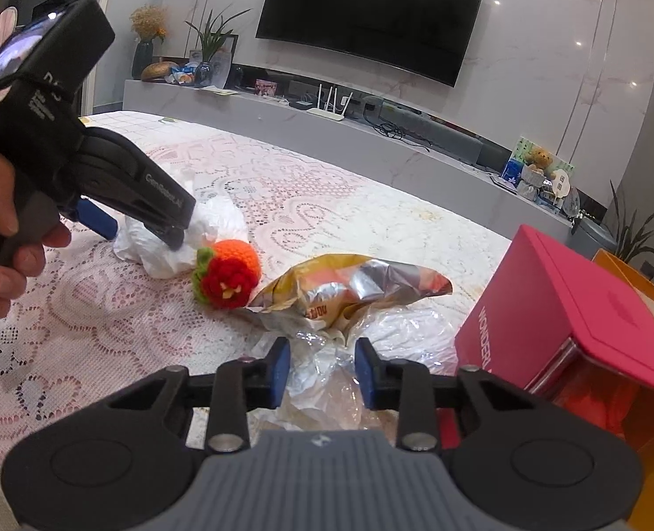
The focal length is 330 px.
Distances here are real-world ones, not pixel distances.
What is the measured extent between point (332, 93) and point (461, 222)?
1505 mm

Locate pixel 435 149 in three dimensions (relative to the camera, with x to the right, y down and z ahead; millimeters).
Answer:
(586, -634, 1643)

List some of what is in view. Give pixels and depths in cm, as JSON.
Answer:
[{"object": "pink box", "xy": [563, 316], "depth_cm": 9.9}, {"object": "foil snack packet", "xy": [351, 287], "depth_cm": 17.0}, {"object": "knitted orange ball", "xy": [230, 274], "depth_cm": 19.3}]

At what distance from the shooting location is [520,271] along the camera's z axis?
151mm

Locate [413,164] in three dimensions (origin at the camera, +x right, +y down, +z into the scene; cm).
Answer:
(42.7, -50.3, 154.4)

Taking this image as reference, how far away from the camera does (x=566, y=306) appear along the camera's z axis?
3.99 inches

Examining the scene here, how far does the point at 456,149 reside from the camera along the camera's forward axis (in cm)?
167.5

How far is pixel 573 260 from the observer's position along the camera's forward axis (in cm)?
14.9

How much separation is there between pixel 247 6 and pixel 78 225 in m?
2.10

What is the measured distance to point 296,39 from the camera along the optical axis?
5.050 ft

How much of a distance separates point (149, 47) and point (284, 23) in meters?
1.11

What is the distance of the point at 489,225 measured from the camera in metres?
1.54

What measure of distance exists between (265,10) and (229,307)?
202.4 centimetres

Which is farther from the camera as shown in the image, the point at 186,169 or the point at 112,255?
the point at 186,169

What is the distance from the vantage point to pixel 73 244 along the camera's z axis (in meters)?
0.22

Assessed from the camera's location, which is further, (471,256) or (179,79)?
(179,79)

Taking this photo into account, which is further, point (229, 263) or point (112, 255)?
point (112, 255)

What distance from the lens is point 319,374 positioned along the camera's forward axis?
0.14m
